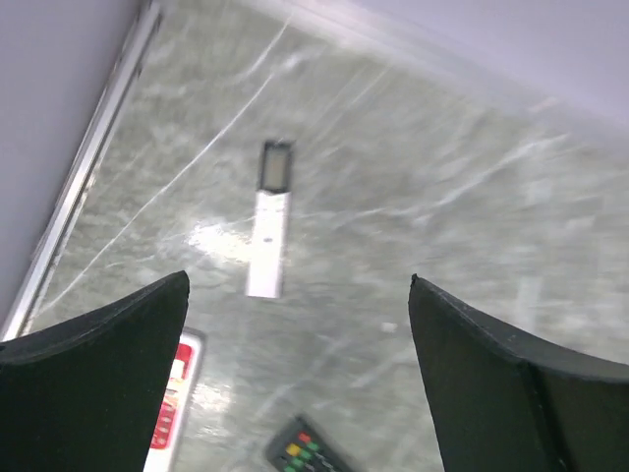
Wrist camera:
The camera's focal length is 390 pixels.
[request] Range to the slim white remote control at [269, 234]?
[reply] 36.5 cm
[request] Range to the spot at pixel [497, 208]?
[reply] 42.5 cm
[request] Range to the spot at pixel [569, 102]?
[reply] 43.4 cm
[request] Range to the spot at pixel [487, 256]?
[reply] 41.9 cm
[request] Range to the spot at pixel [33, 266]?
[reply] 36.3 cm
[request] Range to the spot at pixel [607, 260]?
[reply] 43.8 cm
